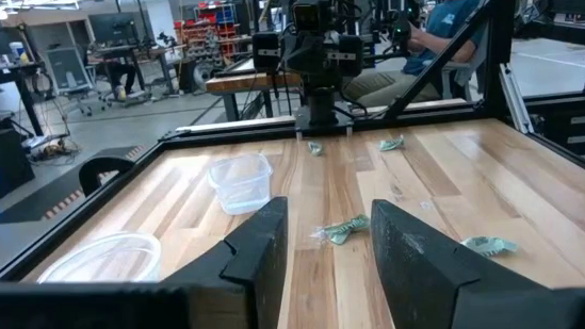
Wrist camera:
In this image, the depth of pixel (257,301) is roughly 6.7 centimetres.
In this image, the depth of pixel (335,107) is roughly 76.1 centimetres.
In this image, the depth of pixel (181,65) is roughly 446.6 centimetres.
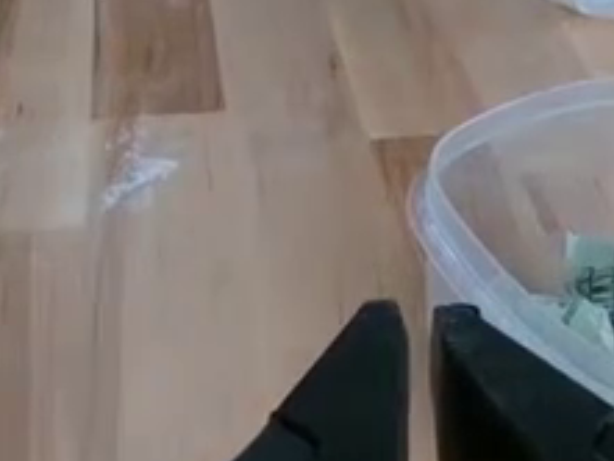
In this image, the depth of pixel (326,223) is roughly 26.3 centimetres.
In this image, the depth of pixel (65,131) is roughly 28.8 centimetres.
In this image, the depth of pixel (609,220) is roughly 26.9 centimetres.
